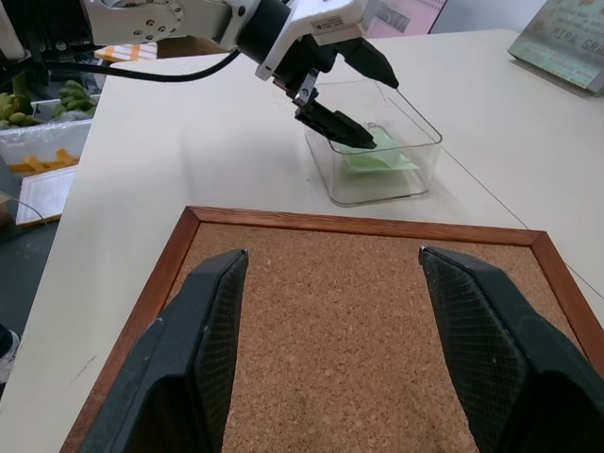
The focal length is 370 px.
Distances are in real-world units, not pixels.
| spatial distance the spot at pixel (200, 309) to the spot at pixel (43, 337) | 20.9 centimetres |
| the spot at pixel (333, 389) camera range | 19.6 centimetres |
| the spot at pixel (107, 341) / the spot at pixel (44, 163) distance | 105.4 centimetres |
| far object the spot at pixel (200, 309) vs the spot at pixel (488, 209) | the spot at pixel (488, 209) |
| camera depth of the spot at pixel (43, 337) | 22.0 centimetres |
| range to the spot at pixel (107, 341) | 21.7 centimetres |
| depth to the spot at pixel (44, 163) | 104.5 centimetres |
